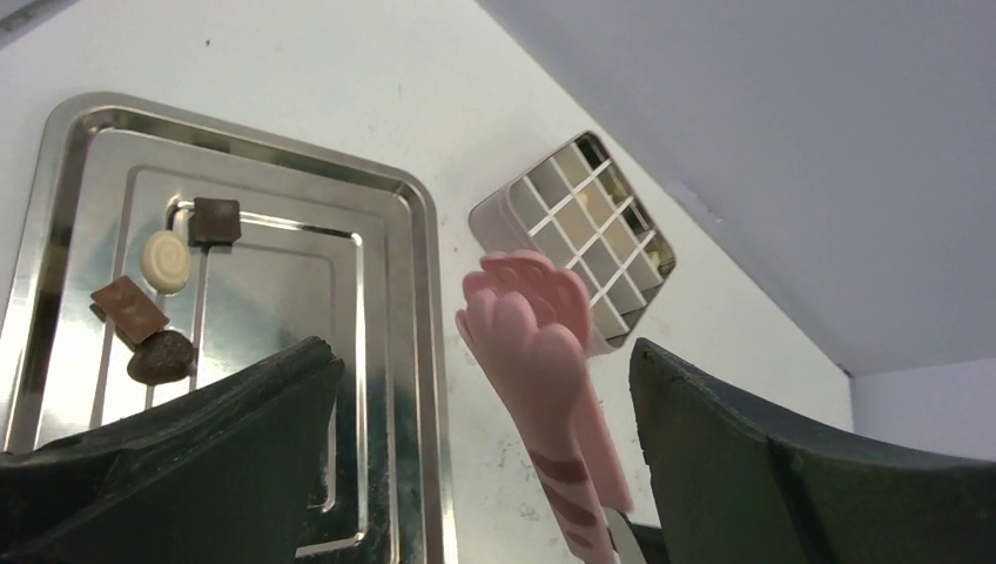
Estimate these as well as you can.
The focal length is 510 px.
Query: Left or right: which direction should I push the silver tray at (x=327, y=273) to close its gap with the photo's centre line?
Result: right
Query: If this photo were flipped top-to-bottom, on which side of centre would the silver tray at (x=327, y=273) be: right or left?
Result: left
